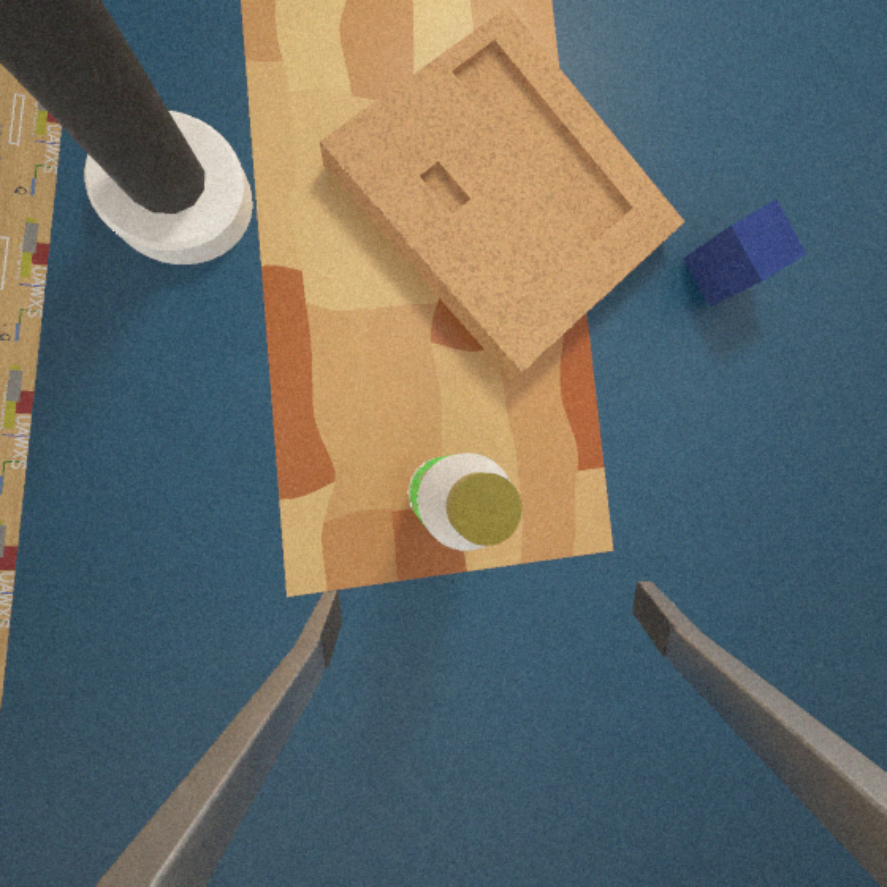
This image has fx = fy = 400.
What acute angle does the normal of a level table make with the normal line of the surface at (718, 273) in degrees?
90
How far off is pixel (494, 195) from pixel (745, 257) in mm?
181
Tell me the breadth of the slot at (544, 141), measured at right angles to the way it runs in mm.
42
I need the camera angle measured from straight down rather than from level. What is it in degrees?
10
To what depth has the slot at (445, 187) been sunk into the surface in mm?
6
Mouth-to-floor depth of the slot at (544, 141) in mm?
6
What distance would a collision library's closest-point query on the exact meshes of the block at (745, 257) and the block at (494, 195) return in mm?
22
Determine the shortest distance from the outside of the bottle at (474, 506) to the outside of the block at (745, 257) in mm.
240
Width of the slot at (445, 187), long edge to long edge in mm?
18
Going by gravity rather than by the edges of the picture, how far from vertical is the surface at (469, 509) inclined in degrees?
90
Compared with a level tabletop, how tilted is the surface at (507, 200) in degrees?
0
